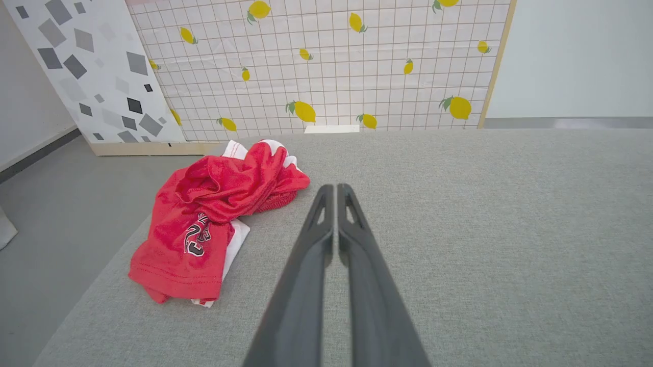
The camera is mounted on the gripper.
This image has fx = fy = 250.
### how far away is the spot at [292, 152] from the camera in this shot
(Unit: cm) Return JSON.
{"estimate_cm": 43.4}

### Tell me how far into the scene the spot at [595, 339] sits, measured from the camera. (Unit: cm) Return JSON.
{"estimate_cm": 17.8}

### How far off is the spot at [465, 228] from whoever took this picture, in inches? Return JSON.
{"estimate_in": 10.5}

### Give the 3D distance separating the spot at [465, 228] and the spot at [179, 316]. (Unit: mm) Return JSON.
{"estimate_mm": 300}

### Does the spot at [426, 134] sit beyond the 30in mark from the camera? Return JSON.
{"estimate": false}

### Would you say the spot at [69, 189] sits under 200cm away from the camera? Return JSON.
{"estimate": true}

